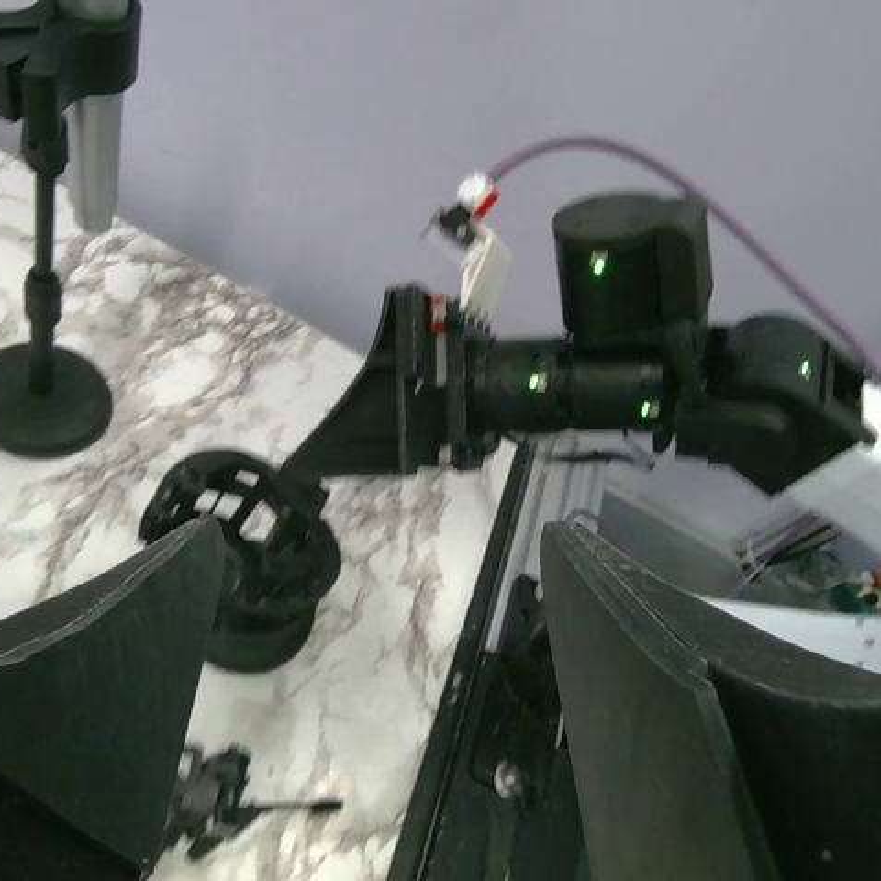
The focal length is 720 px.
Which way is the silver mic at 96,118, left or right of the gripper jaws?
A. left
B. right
A
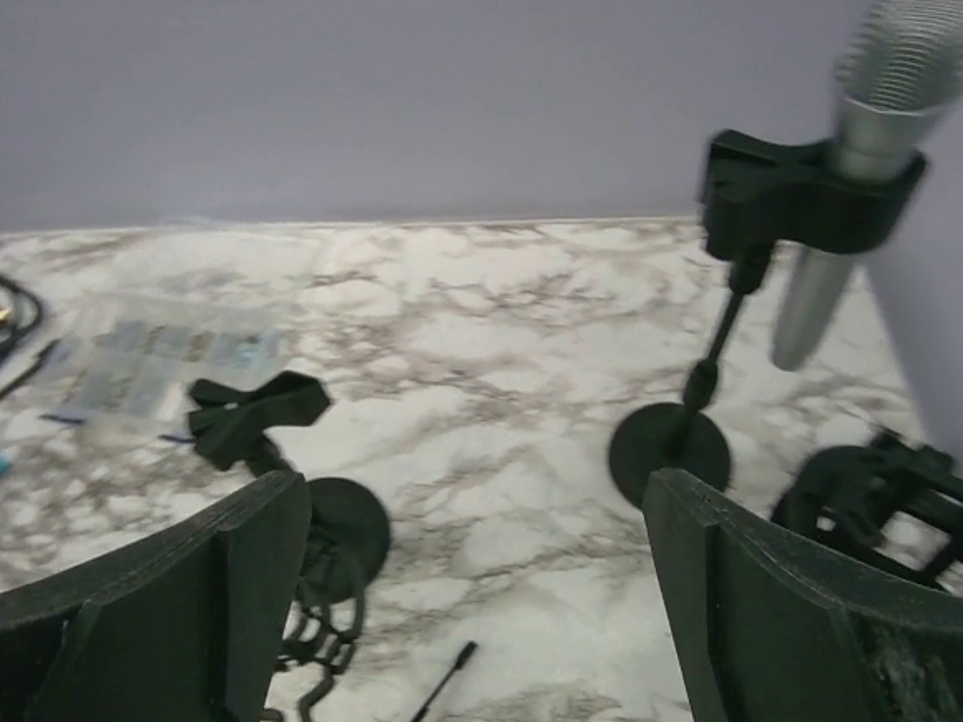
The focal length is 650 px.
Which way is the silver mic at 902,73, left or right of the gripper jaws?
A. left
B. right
B
